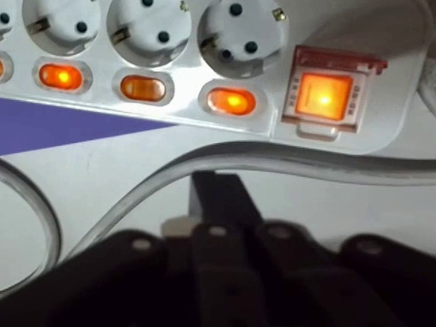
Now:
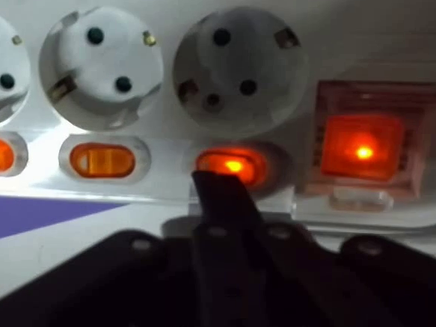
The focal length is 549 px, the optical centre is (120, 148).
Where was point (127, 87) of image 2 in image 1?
[166, 39]
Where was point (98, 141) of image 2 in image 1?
[141, 74]
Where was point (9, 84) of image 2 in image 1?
[83, 29]
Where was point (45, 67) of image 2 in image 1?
[110, 19]
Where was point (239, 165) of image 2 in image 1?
[237, 100]
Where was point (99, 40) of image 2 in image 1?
[149, 3]
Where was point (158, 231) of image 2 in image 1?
[178, 151]
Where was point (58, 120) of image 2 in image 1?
[116, 56]
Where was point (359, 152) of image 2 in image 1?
[321, 99]
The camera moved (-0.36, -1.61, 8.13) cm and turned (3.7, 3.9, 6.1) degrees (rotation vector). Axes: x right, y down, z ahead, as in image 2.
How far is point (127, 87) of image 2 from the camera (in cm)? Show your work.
Match in image 1: (166, 39)
Lens distortion: small
Without the rotation = (166, 39) rotated by (-3.7, -3.9, -6.1) degrees = (118, 73)
Shift in y = 73 - 87 = -14 px
Pixels from centre = 73 - 148 = -75 px
Depth = (focal length * move down - pixels from centre * move ahead) / shift = (549 * (-1.61) - (-75) * 8.13) / (-14) = (-883.89 - (-609.75)) / (-14) = -274.14 / (-14) = 19.6 cm
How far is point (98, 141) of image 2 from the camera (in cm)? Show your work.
Match in image 1: (141, 74)
Lens distortion: small
Without the rotation = (141, 74) rotated by (-3.7, -3.9, -6.1) degrees = (98, 110)
Shift in y = 110 - 141 = -31 px
Pixels from centre = 110 - 148 = -38 px
Depth = (focal length * move down - pixels from centre * move ahead) / shift = (549 * (-1.61) - (-38) * 8.13) / (-31) = (-883.89 - (-308.94)) / (-31) = -574.95 / (-31) = 18.5 cm
